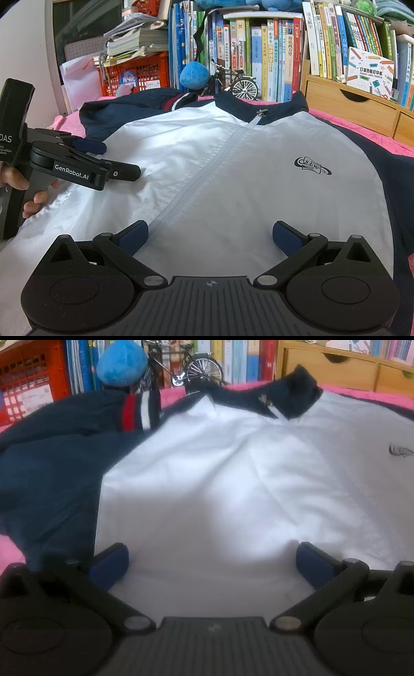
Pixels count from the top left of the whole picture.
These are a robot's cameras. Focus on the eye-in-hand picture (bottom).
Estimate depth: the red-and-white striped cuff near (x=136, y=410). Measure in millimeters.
262 millimeters

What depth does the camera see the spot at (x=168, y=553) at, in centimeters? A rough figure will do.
14 centimeters

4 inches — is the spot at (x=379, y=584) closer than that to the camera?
Yes

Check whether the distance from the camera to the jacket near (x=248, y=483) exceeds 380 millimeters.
No

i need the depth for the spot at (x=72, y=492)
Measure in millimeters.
170 millimeters

